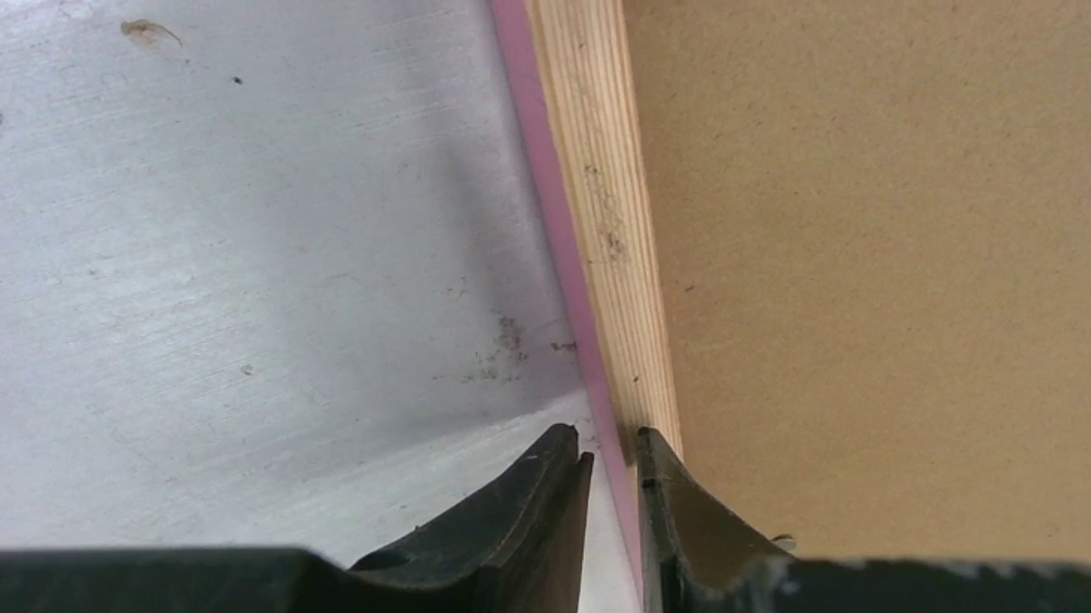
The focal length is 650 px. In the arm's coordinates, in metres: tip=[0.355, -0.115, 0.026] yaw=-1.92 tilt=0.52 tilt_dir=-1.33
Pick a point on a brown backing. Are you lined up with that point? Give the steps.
Brown backing: at (955, 178)
Spot straight below the gripper: (597, 424)
Offset right in the picture ~ 0.091 m
Offset up in the picture ~ 0.049 m
Picture right, in the arm's axes = (cos(yaw), sin(yaw)) = (cos(-1.92), sin(-1.92)) = (-0.342, -0.940)
Picture up, in the arm's axes = (-sin(yaw), cos(yaw)) = (0.940, -0.342)
Move = offset right * picture right + offset up * picture up = 0.091 * (-0.342, -0.940) + 0.049 * (0.940, -0.342) = (0.015, -0.102) m
Target = tip + move = (0.355, -0.115) + (0.015, -0.102) = (0.370, -0.217) m
Length of the move = sqrt(0.015**2 + (-0.102)**2) = 0.103 m
Lined up (within 0.02 m)? 0.103 >= 0.02, so no
